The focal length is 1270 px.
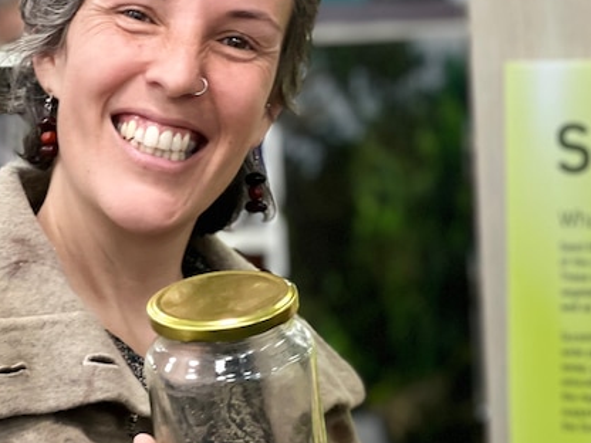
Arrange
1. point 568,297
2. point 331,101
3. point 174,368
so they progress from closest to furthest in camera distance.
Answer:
point 174,368 → point 568,297 → point 331,101

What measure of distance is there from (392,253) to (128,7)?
9.02 ft

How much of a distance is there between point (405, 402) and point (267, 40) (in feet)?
9.37

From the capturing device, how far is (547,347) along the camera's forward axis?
177 centimetres

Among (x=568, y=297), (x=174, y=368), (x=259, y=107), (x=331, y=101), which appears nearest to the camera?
(x=174, y=368)

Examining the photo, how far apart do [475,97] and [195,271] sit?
64 cm

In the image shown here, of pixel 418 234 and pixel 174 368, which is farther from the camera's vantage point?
pixel 418 234

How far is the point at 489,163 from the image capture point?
1.82 m

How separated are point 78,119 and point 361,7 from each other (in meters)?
2.83

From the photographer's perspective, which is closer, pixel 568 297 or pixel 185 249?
pixel 185 249

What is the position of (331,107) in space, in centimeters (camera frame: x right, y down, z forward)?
(11, -33, 369)

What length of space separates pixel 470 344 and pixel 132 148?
9.90 ft

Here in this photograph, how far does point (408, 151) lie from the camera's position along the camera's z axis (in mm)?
3838

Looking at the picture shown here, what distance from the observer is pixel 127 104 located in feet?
3.71

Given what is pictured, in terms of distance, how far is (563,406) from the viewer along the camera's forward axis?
177 cm

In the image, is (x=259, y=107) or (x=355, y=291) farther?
(x=355, y=291)

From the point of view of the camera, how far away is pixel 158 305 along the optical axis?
0.98m

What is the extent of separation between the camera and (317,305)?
3.74m

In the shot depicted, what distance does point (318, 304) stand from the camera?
3746mm

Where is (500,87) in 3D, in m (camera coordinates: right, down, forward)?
(0.29, -0.19, 1.80)

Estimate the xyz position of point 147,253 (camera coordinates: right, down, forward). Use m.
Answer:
(-0.14, 0.03, 1.22)

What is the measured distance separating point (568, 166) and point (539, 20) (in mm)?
211

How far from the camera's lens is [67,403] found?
1107mm
